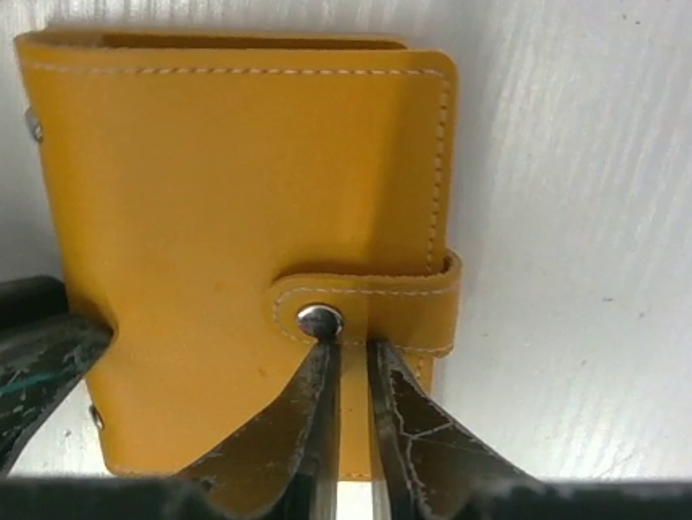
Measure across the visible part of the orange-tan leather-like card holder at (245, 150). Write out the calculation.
Real size ~ 8.3 cm
Edge pixels: (59, 249), (458, 260)
Size in pixels = sqrt((458 - 59)**2 + (260 - 249)**2) = 399 px
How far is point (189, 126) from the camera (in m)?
0.129
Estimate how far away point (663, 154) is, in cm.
14.0
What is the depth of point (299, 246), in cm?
14.1
